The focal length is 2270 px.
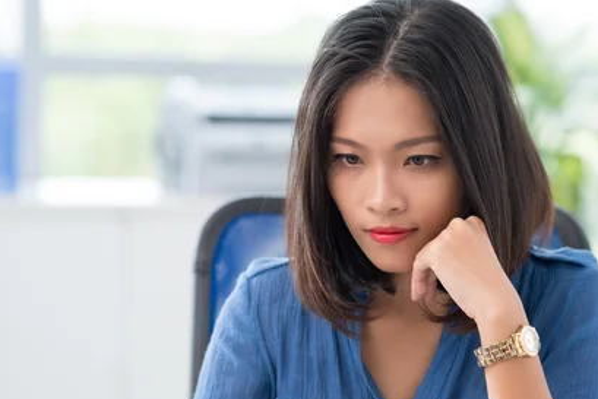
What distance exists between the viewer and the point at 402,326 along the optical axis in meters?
2.75

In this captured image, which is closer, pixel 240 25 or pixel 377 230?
pixel 377 230

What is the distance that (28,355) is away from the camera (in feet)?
20.4

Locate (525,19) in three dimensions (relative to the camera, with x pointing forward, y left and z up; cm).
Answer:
(691, -69, 55)

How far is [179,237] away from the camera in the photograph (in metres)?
6.34

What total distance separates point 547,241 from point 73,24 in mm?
4351

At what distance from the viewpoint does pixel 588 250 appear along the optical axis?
9.63 feet

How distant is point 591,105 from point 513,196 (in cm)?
492

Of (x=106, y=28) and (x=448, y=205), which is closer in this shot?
(x=448, y=205)

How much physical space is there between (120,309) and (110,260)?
137 mm

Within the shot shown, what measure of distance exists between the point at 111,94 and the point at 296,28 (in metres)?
0.64

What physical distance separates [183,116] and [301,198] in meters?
3.82

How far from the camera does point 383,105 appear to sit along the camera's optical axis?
2490mm

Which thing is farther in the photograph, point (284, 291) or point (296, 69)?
point (296, 69)

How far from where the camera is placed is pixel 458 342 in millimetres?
2645

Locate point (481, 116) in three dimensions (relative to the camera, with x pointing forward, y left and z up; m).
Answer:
(2.50, -0.20, 0.09)

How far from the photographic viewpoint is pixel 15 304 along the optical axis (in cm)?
621

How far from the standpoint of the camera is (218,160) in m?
6.36

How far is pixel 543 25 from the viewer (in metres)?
7.65

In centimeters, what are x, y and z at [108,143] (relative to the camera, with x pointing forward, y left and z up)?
(719, 60, 18)

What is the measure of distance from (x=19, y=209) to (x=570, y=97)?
195 centimetres
